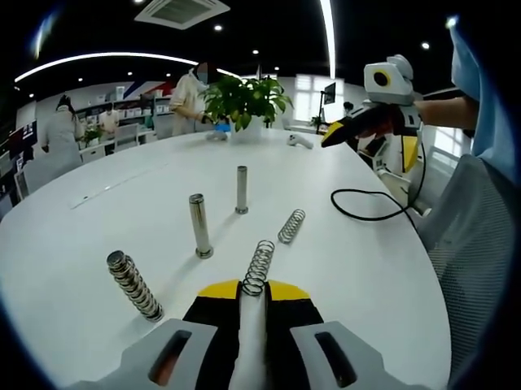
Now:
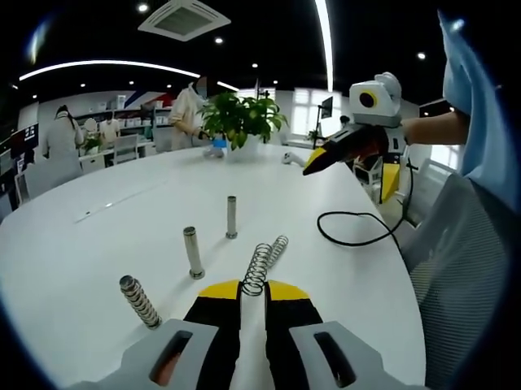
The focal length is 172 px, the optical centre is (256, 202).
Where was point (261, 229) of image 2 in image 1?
[273, 204]
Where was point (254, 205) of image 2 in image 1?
[263, 181]
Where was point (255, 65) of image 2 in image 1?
[255, 51]
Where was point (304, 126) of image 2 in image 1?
[306, 112]
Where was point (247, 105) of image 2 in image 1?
[250, 86]
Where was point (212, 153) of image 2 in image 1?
[215, 136]
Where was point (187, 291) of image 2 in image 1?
[193, 271]
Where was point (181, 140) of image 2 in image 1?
[183, 126]
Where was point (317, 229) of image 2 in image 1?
[331, 205]
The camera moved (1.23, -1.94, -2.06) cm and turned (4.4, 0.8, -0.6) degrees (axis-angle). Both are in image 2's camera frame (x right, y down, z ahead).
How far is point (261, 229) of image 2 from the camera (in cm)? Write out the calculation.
Match in image 1: (273, 204)
Lens distortion: small
Without the rotation = (273, 204) rotated by (-4.4, -0.8, 0.6) degrees = (271, 217)
Shift in y = 217 - 229 = -12 px
Pixels from centre = 217 - 202 = 15 px
Depth = (focal length * move down - pixels from centre * move ahead) / shift = (172 * (-1.94) - 15 * (-2.06)) / (-12) = (-333.68 - (-30.9)) / (-12) = -302.78 / (-12) = 25.2 cm
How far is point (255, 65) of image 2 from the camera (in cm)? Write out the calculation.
Match in image 1: (255, 51)
Lens distortion: too large to triangulate
Depth ≈ 358.4 cm
